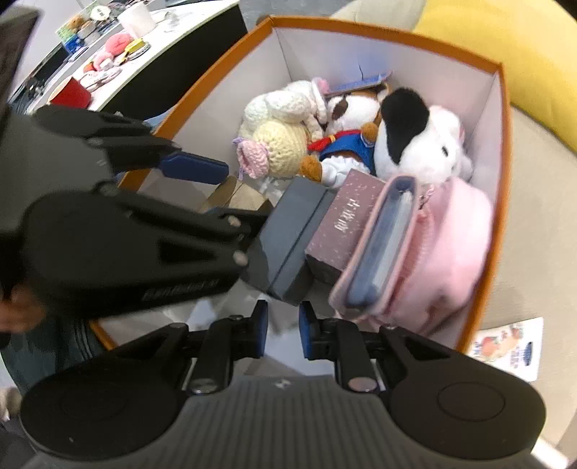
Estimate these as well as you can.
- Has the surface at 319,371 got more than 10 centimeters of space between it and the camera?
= yes
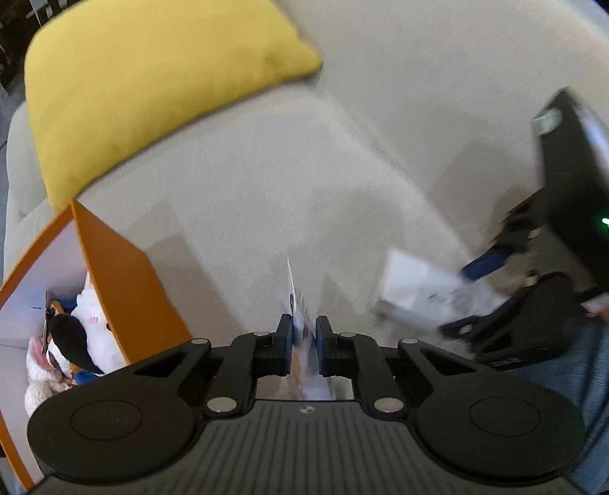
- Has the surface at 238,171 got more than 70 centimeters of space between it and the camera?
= no
